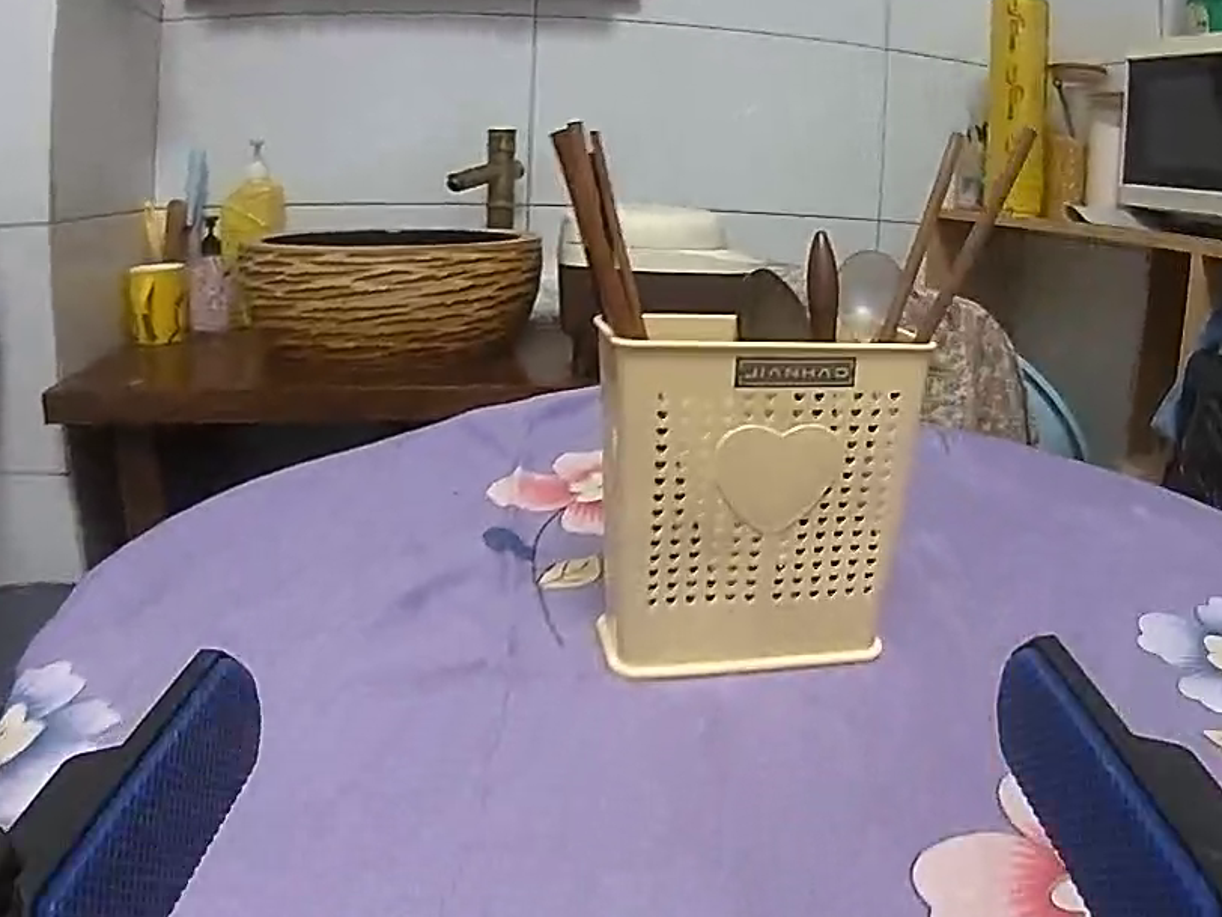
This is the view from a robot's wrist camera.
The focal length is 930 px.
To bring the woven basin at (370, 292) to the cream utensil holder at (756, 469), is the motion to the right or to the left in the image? Right
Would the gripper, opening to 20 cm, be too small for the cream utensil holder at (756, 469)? No
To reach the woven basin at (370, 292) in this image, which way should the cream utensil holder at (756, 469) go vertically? Up
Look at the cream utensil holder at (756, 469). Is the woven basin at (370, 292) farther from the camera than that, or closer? Farther
